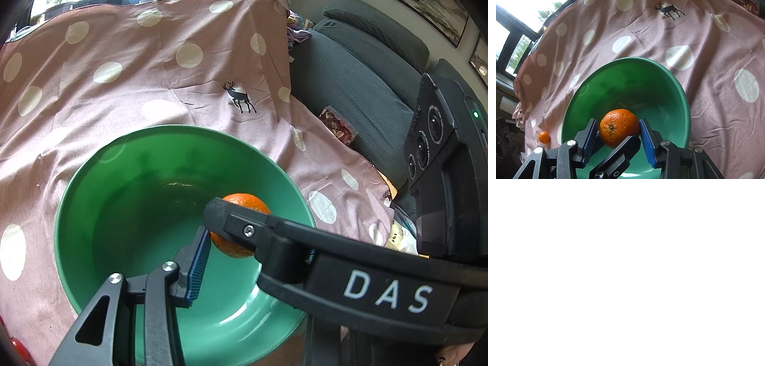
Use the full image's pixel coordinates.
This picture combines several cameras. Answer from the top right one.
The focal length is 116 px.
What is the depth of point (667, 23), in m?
0.26
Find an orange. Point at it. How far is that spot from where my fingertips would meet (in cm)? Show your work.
Where the fingertips would meet: pixel (619, 123), depth ~ 12.9 cm
Orange: pixel (619, 127), depth ~ 10.3 cm
Forward = object depth - fingertip depth = 10.3 - 12.9 = -2.6 cm
Right of the fingertips ~ -0.1 cm
Down from the fingertips ~ -0.4 cm
Total distance = sqrt(forward**2 + right**2 + down**2) = sqrt((-2.6)**2 + (-0.1)**2 + (-0.4)**2) = 2.6 cm
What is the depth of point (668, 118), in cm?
16.2
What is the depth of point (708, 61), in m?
0.17
